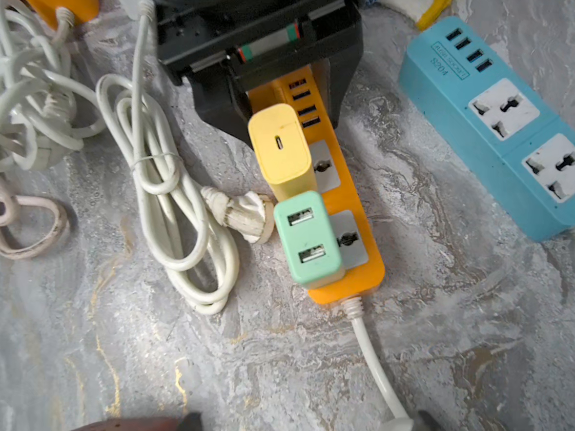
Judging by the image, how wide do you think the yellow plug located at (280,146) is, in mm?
Maybe 28 mm.
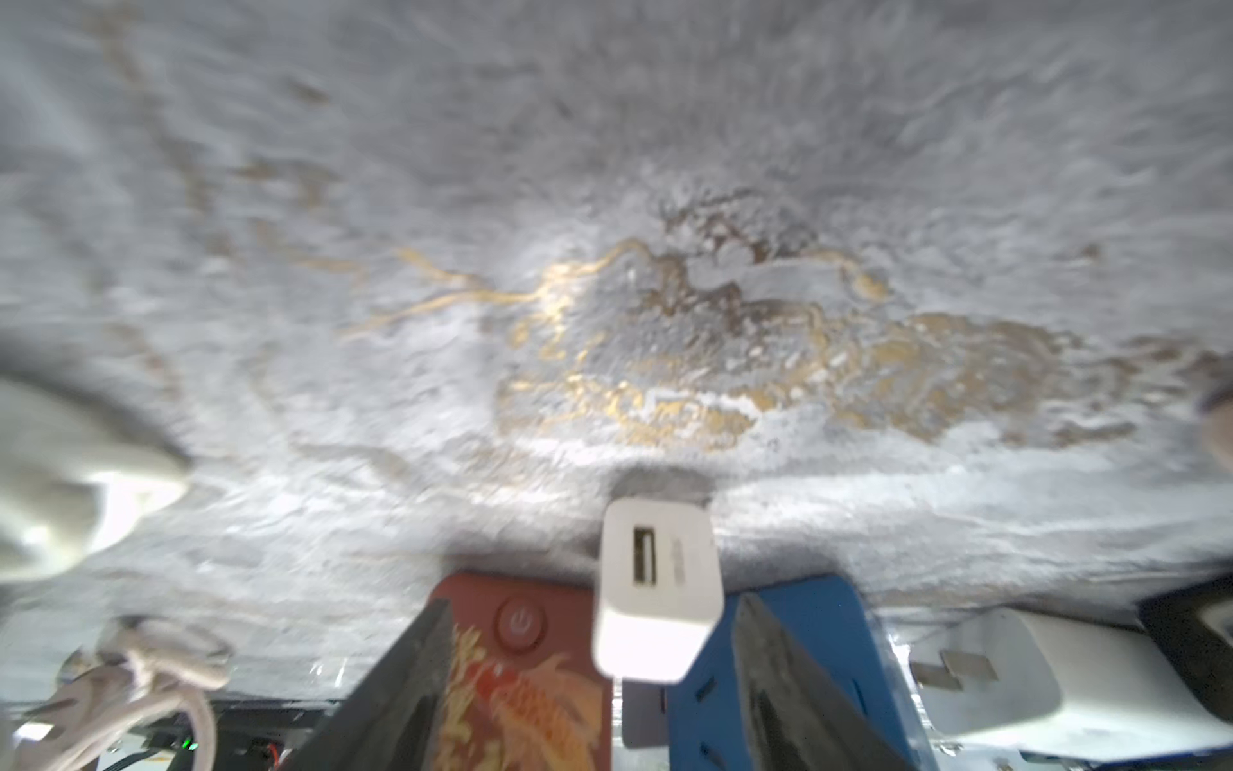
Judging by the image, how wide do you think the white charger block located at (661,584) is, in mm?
Maybe 26 mm.
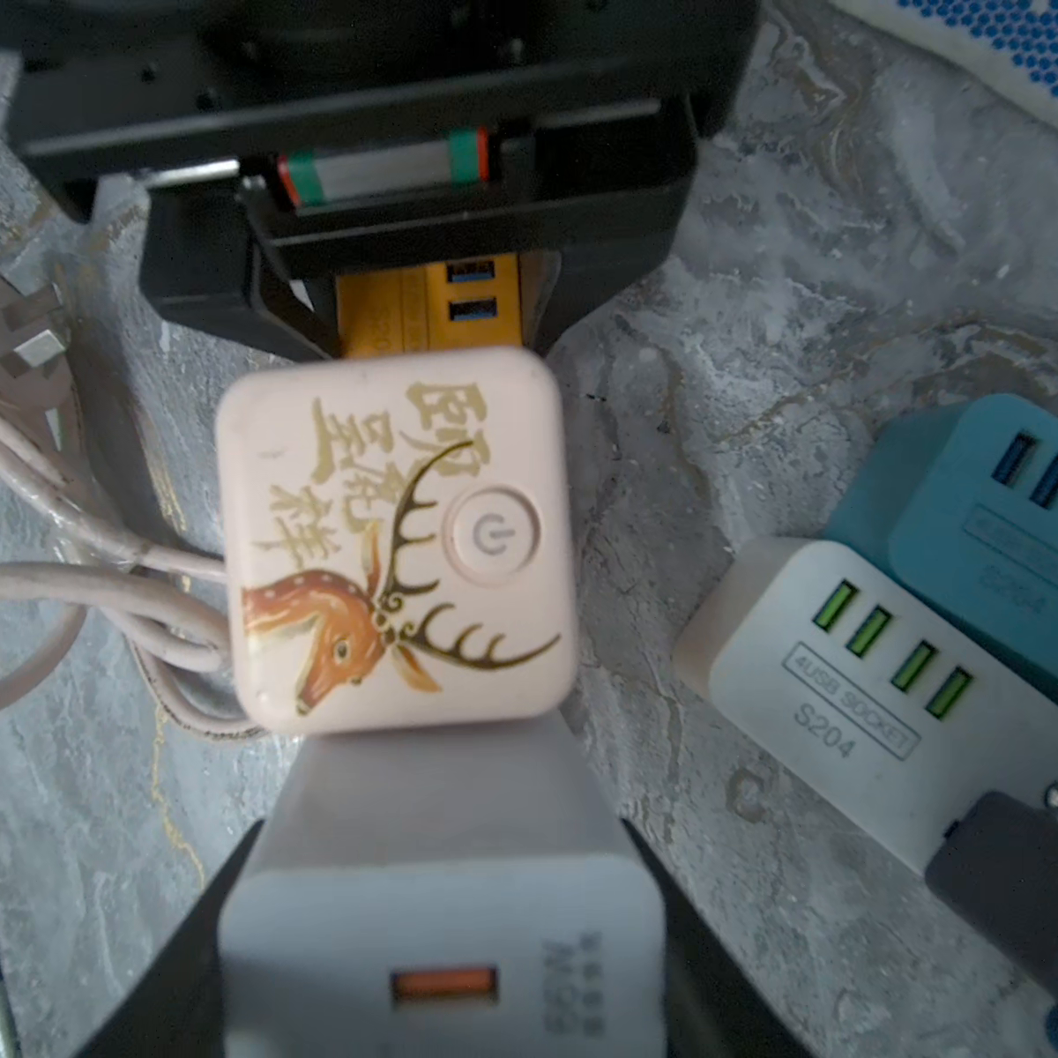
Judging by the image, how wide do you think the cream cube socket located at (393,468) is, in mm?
Maybe 48 mm.
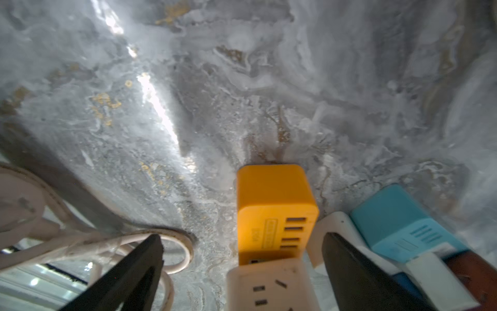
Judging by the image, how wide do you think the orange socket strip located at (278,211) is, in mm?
Maybe 47 mm.
